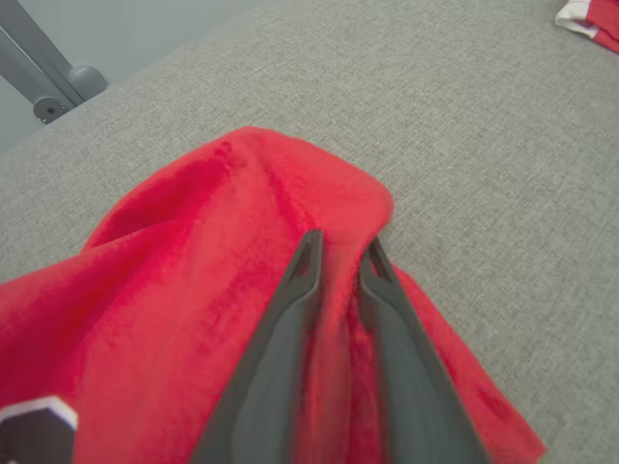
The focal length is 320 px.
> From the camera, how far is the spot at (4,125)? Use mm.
408 millimeters
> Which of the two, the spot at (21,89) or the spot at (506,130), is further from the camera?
the spot at (21,89)
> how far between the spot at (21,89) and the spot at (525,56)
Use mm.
544 millimeters
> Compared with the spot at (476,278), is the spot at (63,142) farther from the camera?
yes
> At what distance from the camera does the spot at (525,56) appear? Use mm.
171 millimeters
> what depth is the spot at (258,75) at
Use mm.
189 millimeters
